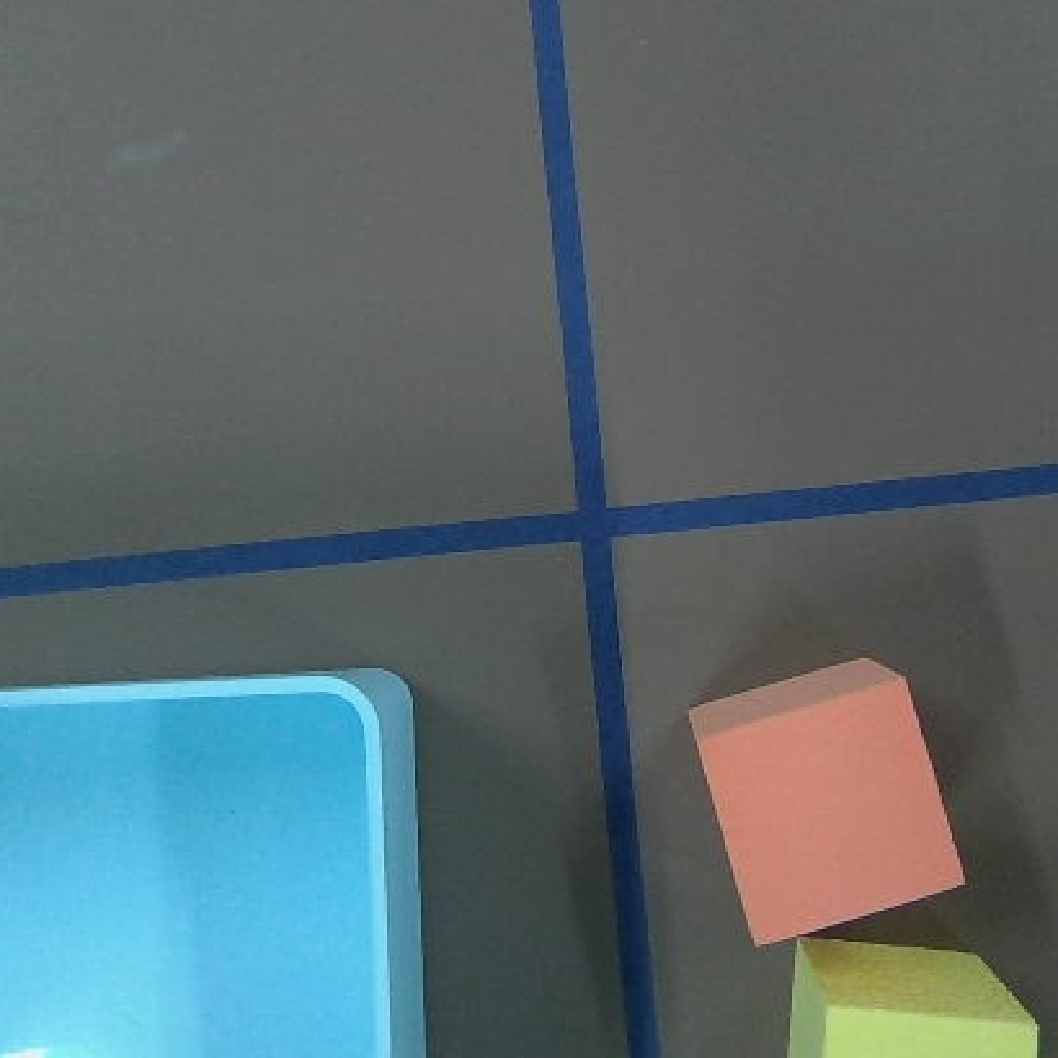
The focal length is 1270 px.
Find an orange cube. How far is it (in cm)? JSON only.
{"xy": [816, 759], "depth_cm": 35.2}
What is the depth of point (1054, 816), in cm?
41.0
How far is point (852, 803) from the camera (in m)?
0.351
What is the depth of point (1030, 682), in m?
0.414
